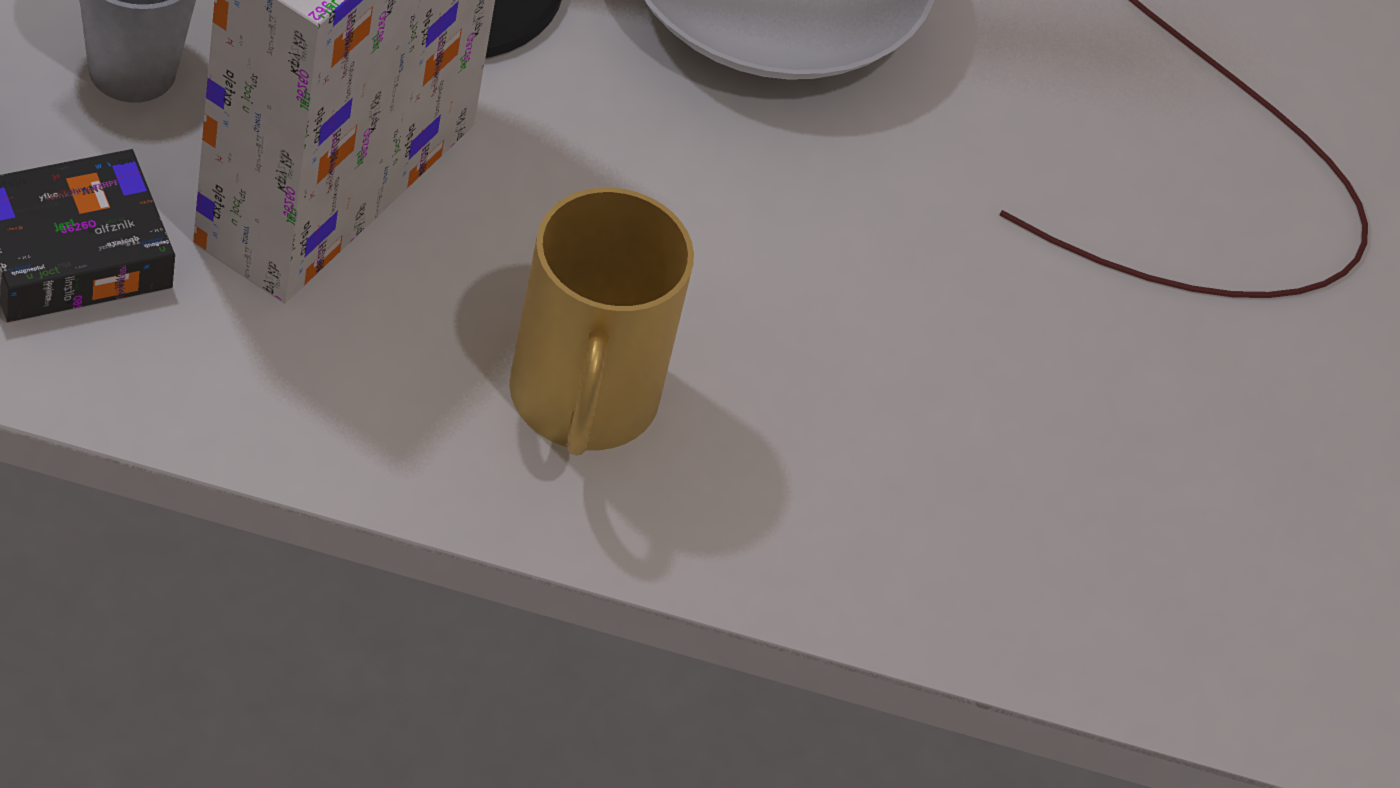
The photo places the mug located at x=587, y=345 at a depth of 6.5 feet.
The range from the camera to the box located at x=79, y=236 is 6.8 feet.
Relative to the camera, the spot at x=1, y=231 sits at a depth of 6.7 feet.
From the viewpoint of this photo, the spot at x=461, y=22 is 6.8 feet away.
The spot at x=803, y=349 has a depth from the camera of 7.0 feet.
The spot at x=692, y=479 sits 6.8 feet from the camera.
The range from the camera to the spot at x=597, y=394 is 6.5 feet.
